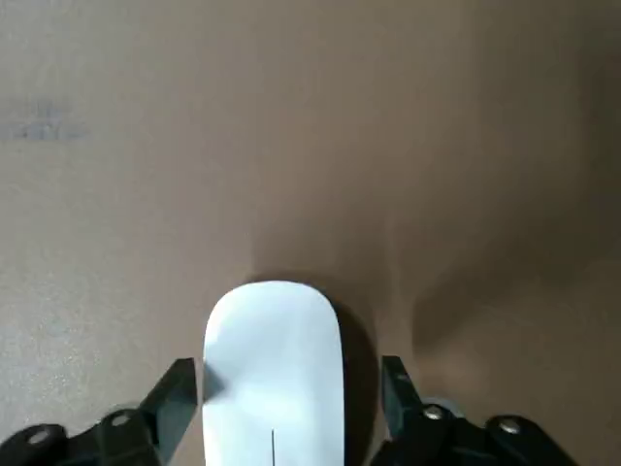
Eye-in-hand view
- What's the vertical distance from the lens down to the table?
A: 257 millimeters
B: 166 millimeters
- B
